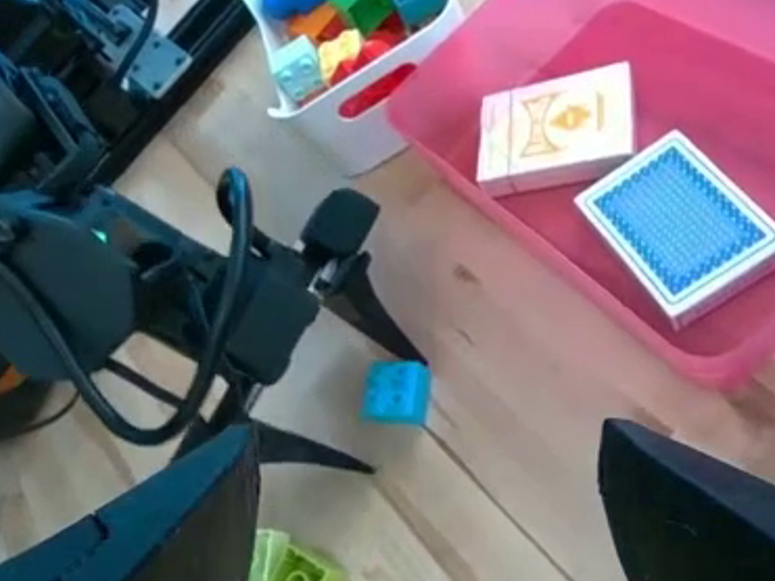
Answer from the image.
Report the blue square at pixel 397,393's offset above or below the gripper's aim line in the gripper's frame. Down: 4.2 in
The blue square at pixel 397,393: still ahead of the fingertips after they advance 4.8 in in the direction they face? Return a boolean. True
